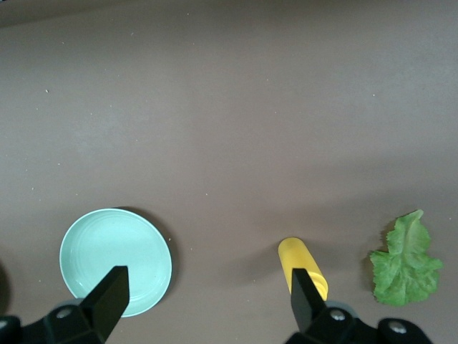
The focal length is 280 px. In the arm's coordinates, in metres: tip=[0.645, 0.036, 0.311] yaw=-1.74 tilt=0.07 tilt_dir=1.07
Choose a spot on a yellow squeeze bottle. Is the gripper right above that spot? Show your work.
Yellow squeeze bottle: at (295, 253)
Spot straight below the gripper: (234, 191)
Offset right in the picture ~ 0.093 m
Offset up in the picture ~ -0.085 m
Picture right, in the arm's axes = (cos(yaw), sin(yaw)) = (cos(-1.74), sin(-1.74)) = (-0.168, -0.986)
Picture up, in the arm's axes = (-sin(yaw), cos(yaw)) = (0.986, -0.168)
Move = offset right * picture right + offset up * picture up = 0.093 * (-0.168, -0.986) + (-0.085) * (0.986, -0.168) = (-0.099, -0.077) m
Goal = tip + move = (0.645, 0.036) + (-0.099, -0.077) = (0.546, -0.041) m
Distance to move = sqrt((-0.099)**2 + (-0.077)**2) = 0.125 m
Lined up (within 0.02 m)? 0.125 >= 0.02, so no
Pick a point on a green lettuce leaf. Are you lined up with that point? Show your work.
Green lettuce leaf: at (406, 261)
Spot straight below the gripper: (234, 191)
Offset right in the picture ~ 0.289 m
Offset up in the picture ~ -0.121 m
Picture right, in the arm's axes = (cos(yaw), sin(yaw)) = (cos(-1.74), sin(-1.74)) = (-0.168, -0.986)
Picture up, in the arm's axes = (-sin(yaw), cos(yaw)) = (0.986, -0.168)
Move = offset right * picture right + offset up * picture up = 0.289 * (-0.168, -0.986) + (-0.121) * (0.986, -0.168) = (-0.168, -0.265) m
Goal = tip + move = (0.645, 0.036) + (-0.168, -0.265) = (0.477, -0.229) m
Distance to move = sqrt((-0.168)**2 + (-0.265)**2) = 0.314 m
Lined up (within 0.02 m)? 0.314 >= 0.02, so no
